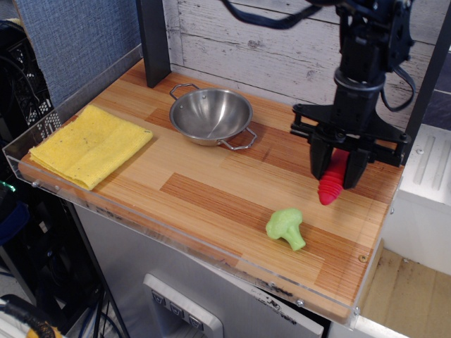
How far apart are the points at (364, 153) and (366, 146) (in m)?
0.008
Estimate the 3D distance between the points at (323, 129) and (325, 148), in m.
0.018
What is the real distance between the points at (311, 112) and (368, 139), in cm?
5.4
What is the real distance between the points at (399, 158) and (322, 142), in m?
0.066
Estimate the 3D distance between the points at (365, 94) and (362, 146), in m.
0.051
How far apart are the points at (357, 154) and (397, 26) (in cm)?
11.5
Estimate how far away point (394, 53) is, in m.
0.317
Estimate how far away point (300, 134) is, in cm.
40.2
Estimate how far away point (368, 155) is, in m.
0.367
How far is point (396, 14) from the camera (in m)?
0.288
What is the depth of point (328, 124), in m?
0.374
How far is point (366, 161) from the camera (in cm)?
37.2
